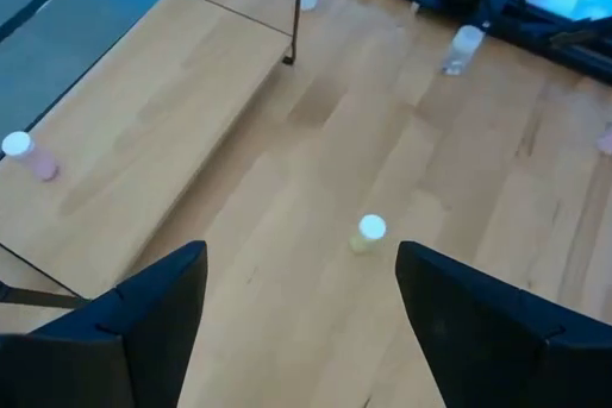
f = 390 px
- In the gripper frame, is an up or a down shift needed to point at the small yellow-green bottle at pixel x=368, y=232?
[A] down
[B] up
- A
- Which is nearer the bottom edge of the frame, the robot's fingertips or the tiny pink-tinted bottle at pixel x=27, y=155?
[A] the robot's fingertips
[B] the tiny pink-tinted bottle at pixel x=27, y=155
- A
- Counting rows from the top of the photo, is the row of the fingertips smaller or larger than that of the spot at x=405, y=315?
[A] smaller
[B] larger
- A
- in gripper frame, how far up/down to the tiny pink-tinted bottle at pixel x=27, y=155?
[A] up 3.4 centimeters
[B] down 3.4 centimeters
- B
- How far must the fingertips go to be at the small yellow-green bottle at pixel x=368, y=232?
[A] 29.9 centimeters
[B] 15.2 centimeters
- A
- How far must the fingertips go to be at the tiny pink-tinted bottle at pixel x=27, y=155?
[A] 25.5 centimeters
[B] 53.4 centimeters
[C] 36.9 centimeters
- C
